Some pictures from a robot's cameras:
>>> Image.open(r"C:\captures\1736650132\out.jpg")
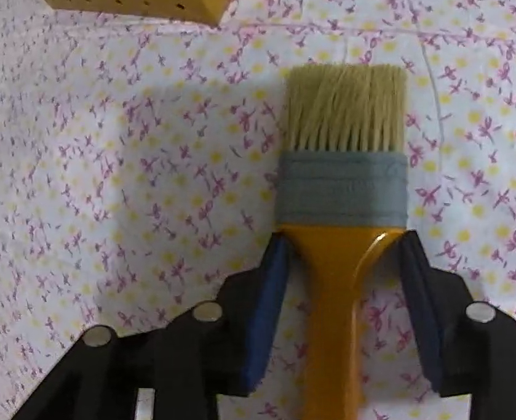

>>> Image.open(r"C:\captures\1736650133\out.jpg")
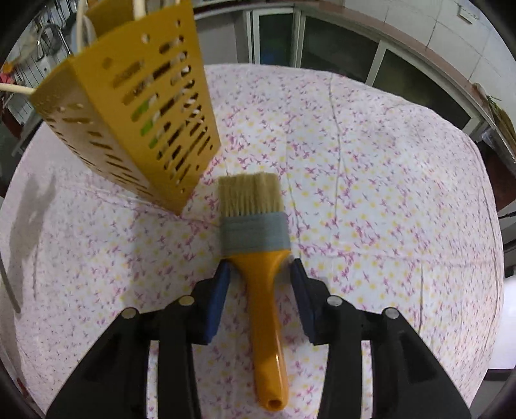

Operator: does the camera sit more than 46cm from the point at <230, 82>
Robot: no
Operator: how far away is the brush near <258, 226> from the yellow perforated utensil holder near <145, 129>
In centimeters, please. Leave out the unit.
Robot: 8.8
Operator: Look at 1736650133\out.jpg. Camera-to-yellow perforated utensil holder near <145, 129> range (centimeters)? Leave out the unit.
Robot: 8.2
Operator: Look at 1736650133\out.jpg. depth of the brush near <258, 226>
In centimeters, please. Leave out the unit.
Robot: 12.6
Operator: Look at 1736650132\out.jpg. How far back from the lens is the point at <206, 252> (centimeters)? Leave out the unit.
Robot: 14.2
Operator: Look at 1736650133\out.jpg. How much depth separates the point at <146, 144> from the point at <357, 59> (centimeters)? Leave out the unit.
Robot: 57.8
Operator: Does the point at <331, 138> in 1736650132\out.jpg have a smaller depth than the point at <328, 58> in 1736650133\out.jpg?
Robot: yes
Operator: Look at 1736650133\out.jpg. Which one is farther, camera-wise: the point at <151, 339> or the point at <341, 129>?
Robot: point at <341, 129>
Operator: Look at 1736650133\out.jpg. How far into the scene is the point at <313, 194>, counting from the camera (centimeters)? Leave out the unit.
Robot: 14.4
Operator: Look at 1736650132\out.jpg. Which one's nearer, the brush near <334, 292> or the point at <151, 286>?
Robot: brush near <334, 292>
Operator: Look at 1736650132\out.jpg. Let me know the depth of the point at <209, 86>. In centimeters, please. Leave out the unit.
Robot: 15.3
